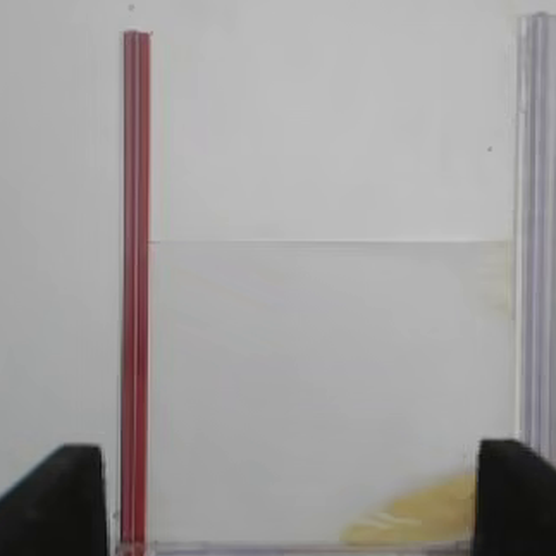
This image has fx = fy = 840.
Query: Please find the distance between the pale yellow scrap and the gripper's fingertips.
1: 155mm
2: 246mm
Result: 2: 246mm
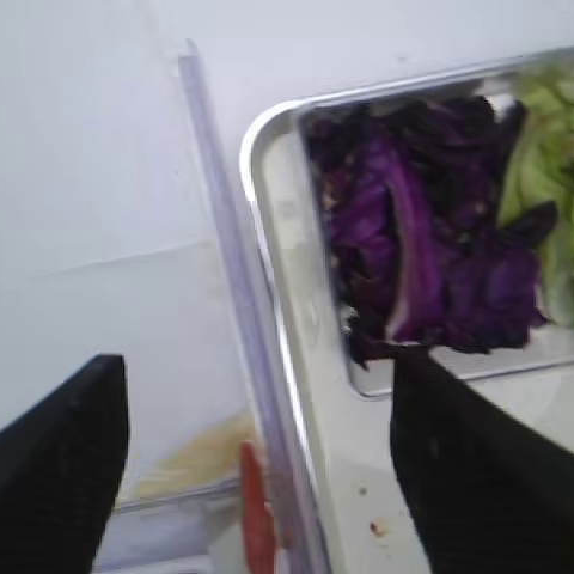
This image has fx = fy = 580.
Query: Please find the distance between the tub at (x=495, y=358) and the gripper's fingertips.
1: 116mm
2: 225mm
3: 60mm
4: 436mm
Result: 2: 225mm
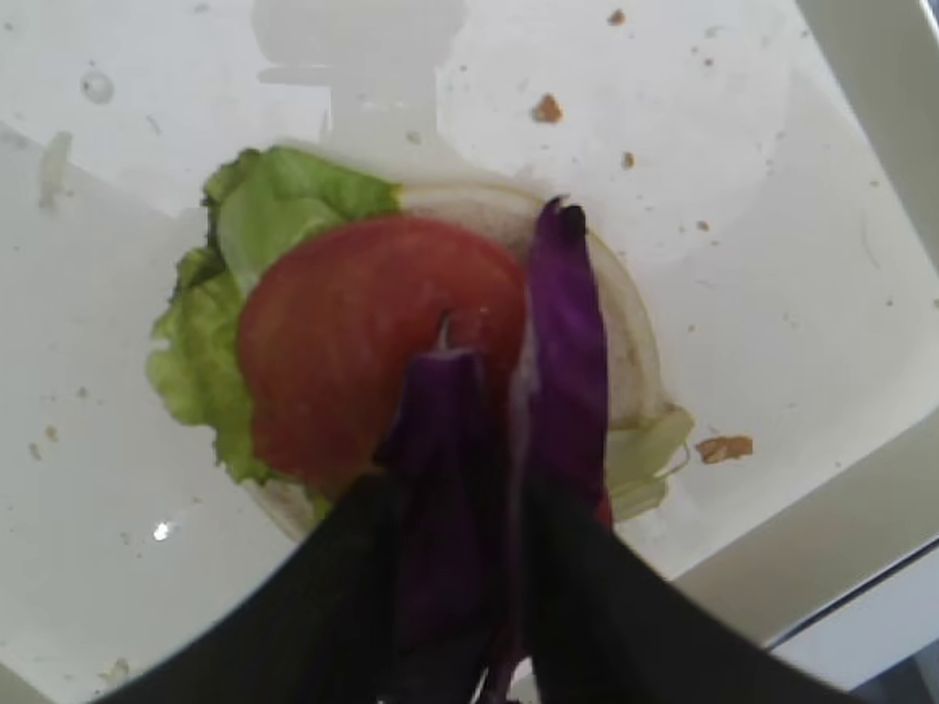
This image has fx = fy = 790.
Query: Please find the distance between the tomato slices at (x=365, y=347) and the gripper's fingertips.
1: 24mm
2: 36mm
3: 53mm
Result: 2: 36mm
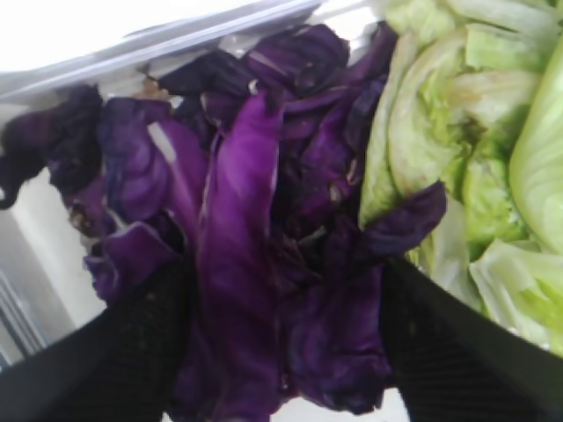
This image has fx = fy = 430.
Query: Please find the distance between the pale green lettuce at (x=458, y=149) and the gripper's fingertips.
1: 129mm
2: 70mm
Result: 2: 70mm
